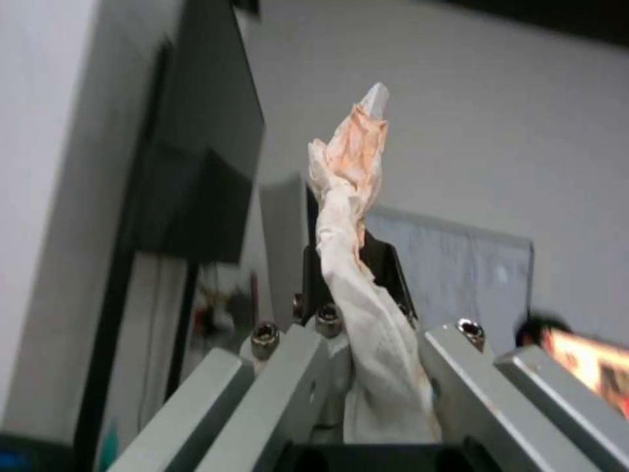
From the lens, point (400, 136) is about 2.73 m away.
From the lens, point (96, 389) is about 0.78 m away.
From the lens, point (598, 307) is about 2.57 m away.
From the lens, point (111, 127) is about 0.80 m away.
From the lens, point (527, 238) is about 2.63 m away.
From the lens, point (303, 202) is about 1.52 m away.
From the lens, point (367, 29) is about 2.79 m away.
In the real scene, point (111, 127) and point (527, 238) are separated by 2.92 m, point to point.
